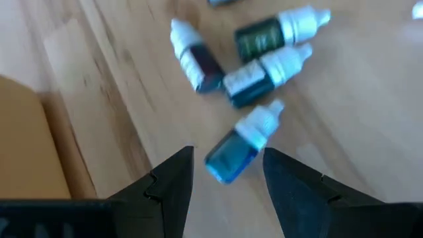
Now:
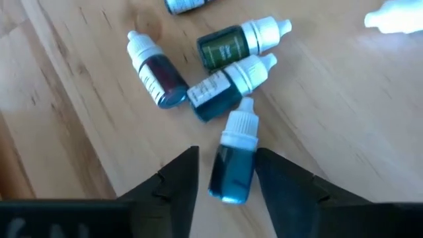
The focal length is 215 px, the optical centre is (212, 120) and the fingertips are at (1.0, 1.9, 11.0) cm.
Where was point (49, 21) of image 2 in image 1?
[99, 11]
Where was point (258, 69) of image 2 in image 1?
[292, 61]
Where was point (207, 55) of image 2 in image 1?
[243, 45]
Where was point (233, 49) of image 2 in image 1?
[269, 40]
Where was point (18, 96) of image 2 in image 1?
[73, 80]
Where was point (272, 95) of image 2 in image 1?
[305, 85]
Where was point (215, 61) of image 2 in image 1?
[250, 51]
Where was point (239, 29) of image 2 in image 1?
[276, 21]
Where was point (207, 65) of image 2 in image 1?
[242, 54]
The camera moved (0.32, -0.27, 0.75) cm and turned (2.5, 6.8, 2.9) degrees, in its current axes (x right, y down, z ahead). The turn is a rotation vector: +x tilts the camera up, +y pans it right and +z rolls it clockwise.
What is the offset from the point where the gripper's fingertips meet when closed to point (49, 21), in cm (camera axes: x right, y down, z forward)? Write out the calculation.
Match in image 1: (99, 11)
Lens distortion: small, but the point shifts too little to triangulate reliably
Depth by eye: about 13.1 cm
Right of the camera: about -10.1 cm
Down from the camera: about -6.1 cm
From the fingertips = (right, down, depth) - fingertips = (-10.1, -6.1, 13.1) - (1.0, 1.9, 11.0) = (-11.1, -8.0, 2.1) cm
Would closing now pinch that exact spot? no
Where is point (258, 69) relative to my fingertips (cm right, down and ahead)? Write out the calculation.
Match in image 1: (292, 61)
Lens distortion: small
With the camera's turn undone = (292, 61) rotated by (-2.5, -6.8, -2.9) degrees = (261, 70)
Disparity in x = 261 - 258 = 3 px, too small to triangulate
Depth by eye: about 9.3 cm
Right of the camera = (x - centre x) * depth / focal length = (258 - 212) * 9.3 / 215 = 2.0 cm
Down from the camera = (y - centre y) * depth / focal length = (69 - 120) * 9.3 / 215 = -2.2 cm
From the fingertips = (right, down, depth) - fingertips = (2.0, -2.2, 9.3) - (1.0, 1.9, 11.0) = (1.0, -4.1, -1.7) cm
Would closing now pinch that exact spot? no
